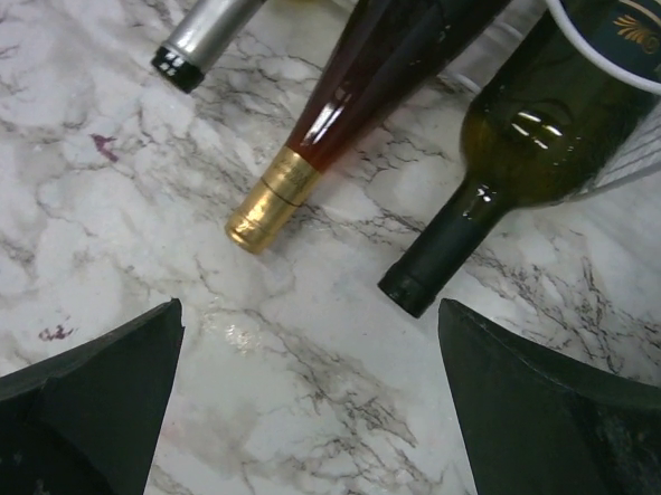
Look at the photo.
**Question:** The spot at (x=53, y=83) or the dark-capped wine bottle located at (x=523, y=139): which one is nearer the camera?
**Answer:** dark-capped wine bottle located at (x=523, y=139)

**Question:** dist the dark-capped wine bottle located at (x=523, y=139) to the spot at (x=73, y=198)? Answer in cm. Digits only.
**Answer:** 28.8

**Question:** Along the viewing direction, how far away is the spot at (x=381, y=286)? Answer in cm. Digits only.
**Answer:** 23.0

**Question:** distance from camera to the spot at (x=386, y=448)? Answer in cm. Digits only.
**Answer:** 27.1

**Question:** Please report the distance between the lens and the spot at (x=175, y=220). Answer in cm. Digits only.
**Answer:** 29.4

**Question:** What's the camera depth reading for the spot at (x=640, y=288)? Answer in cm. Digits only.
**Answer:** 26.4

